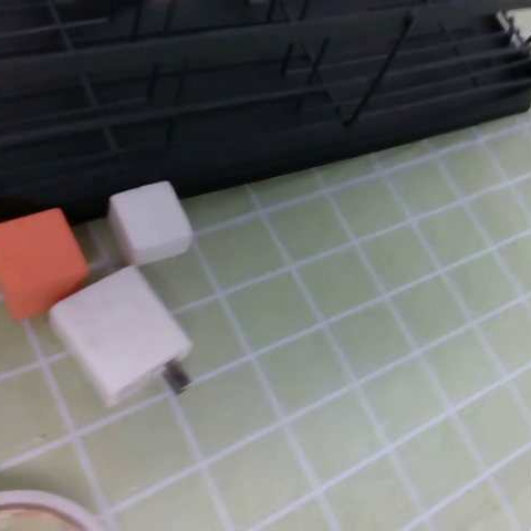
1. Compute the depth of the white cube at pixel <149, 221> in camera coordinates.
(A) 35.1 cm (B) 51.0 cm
A
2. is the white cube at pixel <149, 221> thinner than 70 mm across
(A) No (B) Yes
B
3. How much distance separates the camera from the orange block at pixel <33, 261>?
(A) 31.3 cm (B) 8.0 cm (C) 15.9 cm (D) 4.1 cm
A
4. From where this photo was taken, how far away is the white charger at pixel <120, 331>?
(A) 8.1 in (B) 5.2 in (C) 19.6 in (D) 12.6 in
D
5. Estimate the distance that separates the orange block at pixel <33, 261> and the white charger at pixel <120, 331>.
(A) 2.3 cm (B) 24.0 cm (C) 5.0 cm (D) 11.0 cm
C
